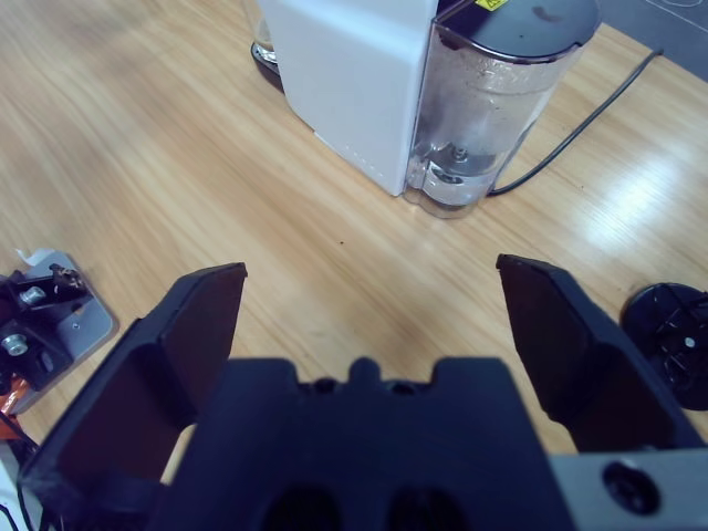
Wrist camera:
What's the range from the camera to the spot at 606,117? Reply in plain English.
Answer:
The spot at 606,117 is at a depth of 37.8 centimetres.
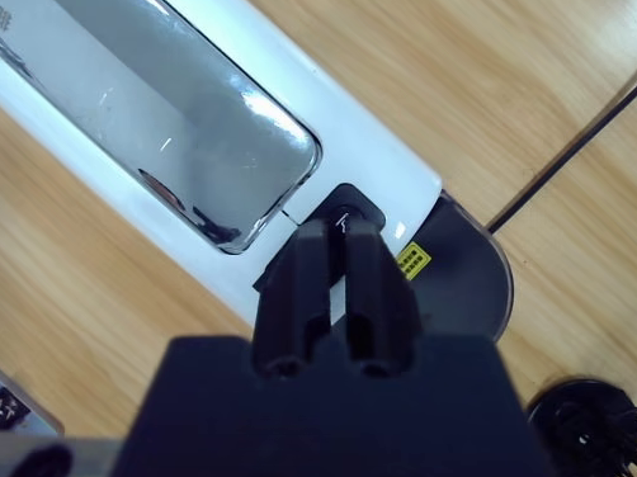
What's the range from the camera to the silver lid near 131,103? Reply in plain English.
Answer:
The silver lid near 131,103 is at a depth of 12.7 centimetres.
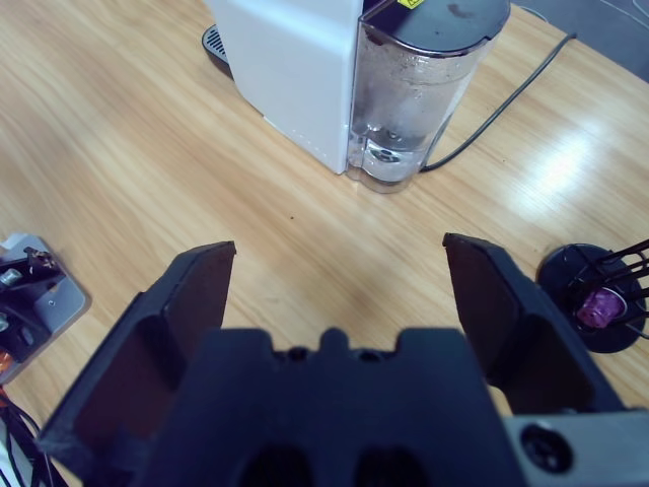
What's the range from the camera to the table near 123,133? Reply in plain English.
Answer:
The table near 123,133 is at a depth of 35.9 centimetres.
